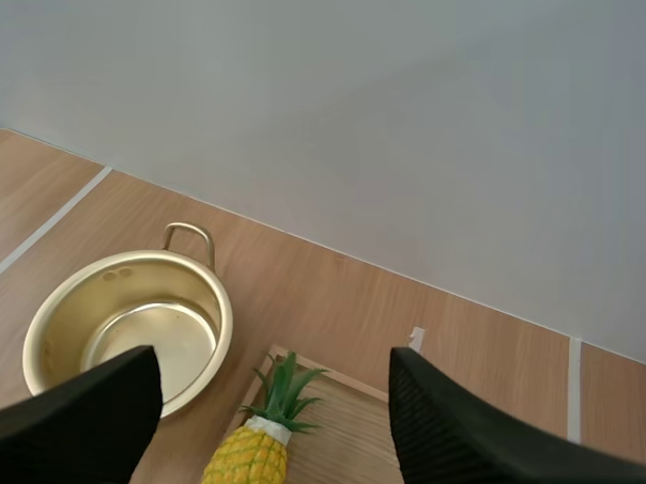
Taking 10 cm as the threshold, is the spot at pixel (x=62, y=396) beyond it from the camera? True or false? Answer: false
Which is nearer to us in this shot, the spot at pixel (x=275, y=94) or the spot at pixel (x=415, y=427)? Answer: the spot at pixel (x=415, y=427)
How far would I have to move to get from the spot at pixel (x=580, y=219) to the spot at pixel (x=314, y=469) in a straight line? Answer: 30.4 cm
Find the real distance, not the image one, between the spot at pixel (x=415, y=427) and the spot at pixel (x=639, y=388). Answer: 46.6 cm
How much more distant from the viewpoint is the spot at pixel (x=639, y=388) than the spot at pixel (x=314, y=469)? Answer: 7.7 cm
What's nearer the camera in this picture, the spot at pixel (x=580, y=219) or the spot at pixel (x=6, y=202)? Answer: the spot at pixel (x=580, y=219)
